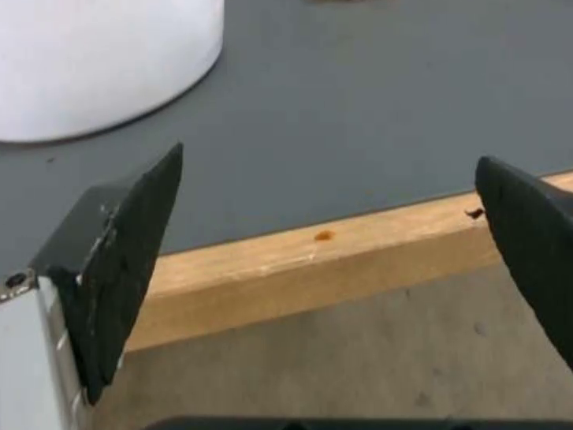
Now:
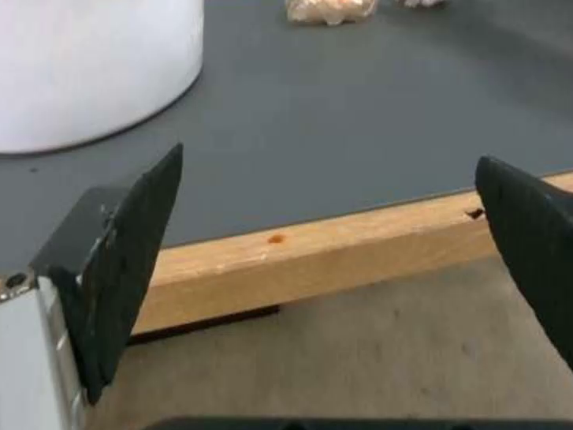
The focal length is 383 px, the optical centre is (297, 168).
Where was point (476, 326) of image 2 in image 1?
[489, 307]
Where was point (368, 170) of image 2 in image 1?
[413, 156]
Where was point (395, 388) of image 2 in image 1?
[408, 370]
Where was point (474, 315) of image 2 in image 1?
[487, 296]
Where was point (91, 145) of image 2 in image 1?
[109, 132]
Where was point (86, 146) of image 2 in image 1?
[103, 133]
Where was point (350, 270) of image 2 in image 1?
[400, 268]
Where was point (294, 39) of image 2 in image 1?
[316, 15]
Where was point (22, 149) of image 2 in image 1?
[35, 137]
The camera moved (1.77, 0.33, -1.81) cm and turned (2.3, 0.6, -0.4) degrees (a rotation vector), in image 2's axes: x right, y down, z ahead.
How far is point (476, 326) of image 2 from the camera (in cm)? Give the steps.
Match in image 1: (489, 307)
Lens distortion: small, but non-square pixels can throw off triangulation
Estimated depth ≈ 107.1 cm
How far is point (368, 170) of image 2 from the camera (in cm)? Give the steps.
Match in image 1: (413, 156)
Lens distortion: small
With the camera's turn undone = (413, 156) rotated by (-2.3, -0.6, 0.4) degrees = (409, 172)
Shift in x = 409 − 368 = 41 px
Pixels from centre = 409 − 297 = 112 px
Depth = (focal length × move right − pixels from centre × move ahead) / shift = (383 × 1.77 − 112 × (-1.81)) / 41 = (677.91 − (-202.72)) / 41 = 880.63 / 41 = 21.5 cm
